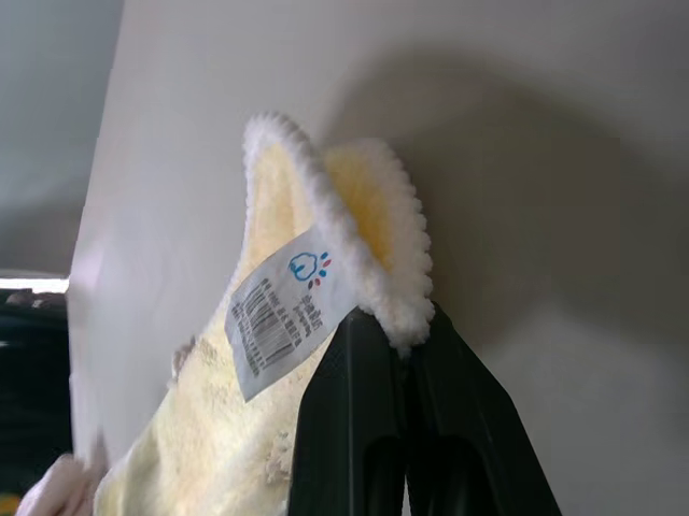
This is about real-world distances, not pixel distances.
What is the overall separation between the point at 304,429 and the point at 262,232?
0.277ft

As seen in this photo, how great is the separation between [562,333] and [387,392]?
4.7 centimetres

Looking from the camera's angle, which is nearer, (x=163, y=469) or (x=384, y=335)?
(x=384, y=335)

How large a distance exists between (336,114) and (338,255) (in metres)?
0.084

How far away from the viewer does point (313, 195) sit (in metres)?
0.098

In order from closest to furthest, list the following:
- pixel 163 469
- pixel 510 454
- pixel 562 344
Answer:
pixel 510 454, pixel 562 344, pixel 163 469

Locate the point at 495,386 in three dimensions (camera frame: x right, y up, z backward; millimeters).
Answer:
(25, -20, -67)

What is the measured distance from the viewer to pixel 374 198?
4.12 inches

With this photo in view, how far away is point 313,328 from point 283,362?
0.047 feet

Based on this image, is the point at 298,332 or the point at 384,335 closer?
the point at 384,335

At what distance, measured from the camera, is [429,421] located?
2.47 inches

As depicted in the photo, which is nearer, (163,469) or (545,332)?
(545,332)

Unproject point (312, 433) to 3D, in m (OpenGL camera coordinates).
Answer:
(-0.004, -0.025, -0.061)

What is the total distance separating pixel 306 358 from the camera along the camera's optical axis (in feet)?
0.357

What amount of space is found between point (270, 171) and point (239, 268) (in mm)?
37

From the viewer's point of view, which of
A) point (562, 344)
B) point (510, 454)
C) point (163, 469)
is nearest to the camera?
point (510, 454)

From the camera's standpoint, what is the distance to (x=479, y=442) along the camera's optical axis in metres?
0.059

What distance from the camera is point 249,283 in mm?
128

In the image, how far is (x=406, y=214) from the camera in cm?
9.6

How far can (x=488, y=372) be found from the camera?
69 mm

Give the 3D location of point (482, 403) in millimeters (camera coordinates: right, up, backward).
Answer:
(22, -22, -64)

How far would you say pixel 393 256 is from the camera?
88mm

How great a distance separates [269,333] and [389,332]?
0.175ft
